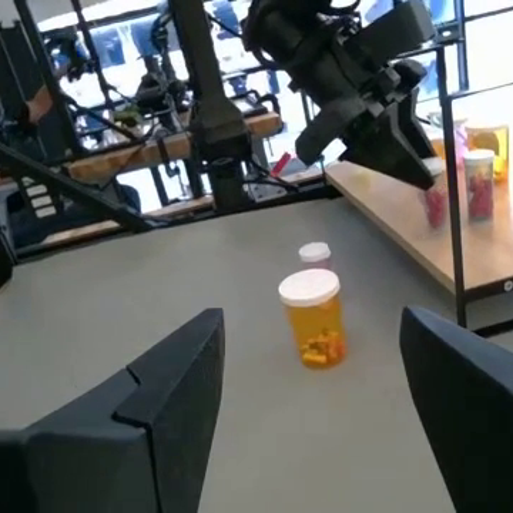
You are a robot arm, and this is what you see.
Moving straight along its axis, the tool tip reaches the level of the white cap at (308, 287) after 22 centimetres.
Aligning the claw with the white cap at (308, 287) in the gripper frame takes 1 centimetre right and 9 centimetres down.
